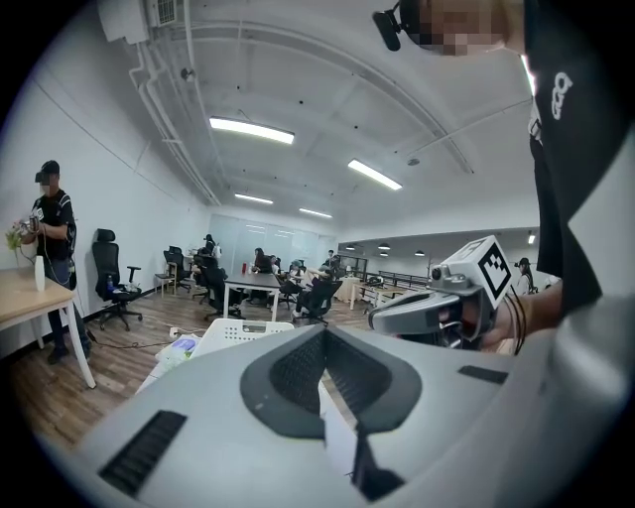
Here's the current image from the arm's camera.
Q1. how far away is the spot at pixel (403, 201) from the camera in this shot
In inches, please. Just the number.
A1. 152.9

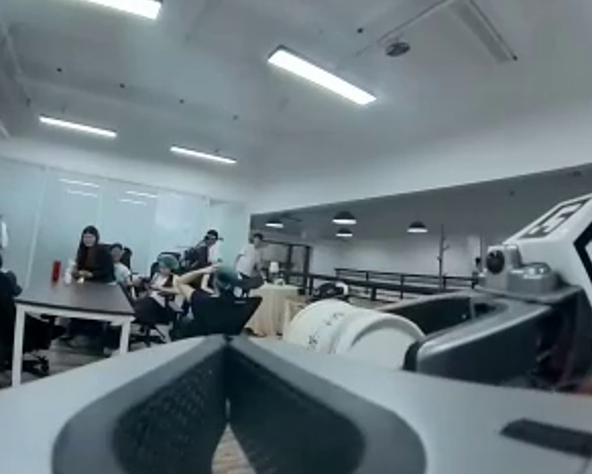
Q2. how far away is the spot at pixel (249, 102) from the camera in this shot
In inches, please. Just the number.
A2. 182.9

